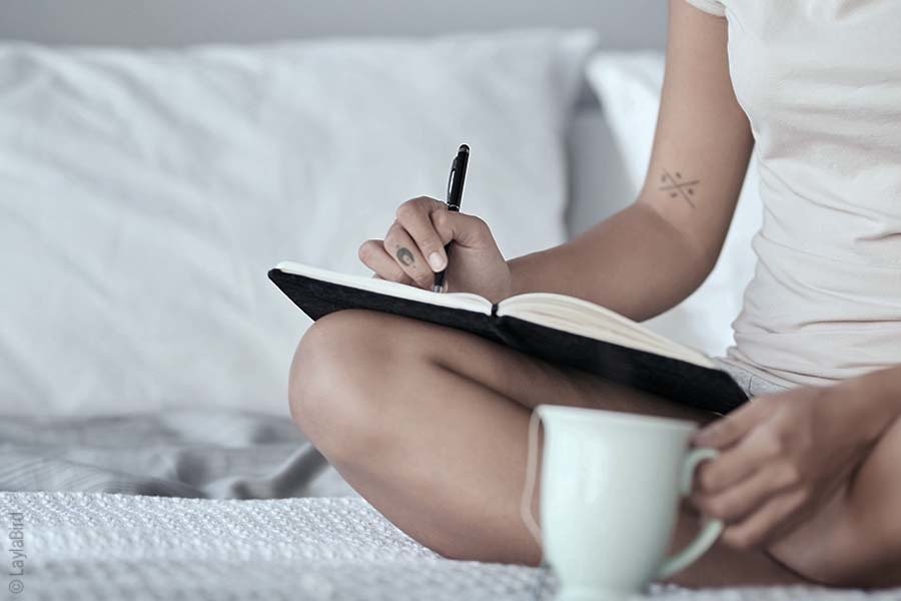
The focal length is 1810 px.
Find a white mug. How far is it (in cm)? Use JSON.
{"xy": [611, 500], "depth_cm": 94.6}
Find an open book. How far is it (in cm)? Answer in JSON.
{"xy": [530, 332], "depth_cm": 111.1}
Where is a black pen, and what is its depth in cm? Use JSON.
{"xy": [454, 201], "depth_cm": 131.9}
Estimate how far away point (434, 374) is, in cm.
114.4
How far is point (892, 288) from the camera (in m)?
1.263
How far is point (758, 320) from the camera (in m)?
1.355
